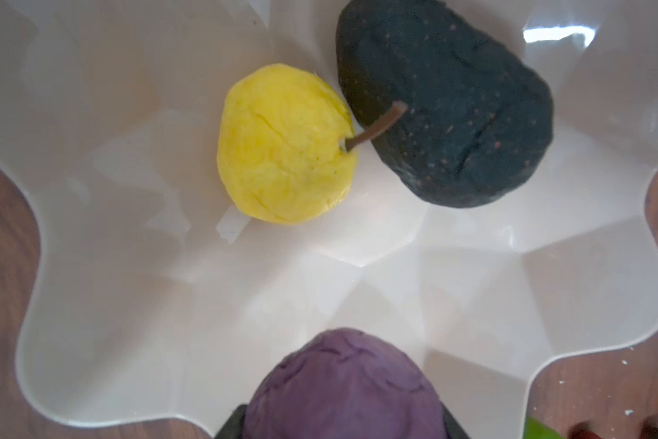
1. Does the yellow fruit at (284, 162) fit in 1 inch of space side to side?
No.
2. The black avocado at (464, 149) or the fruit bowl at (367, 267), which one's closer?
The black avocado.
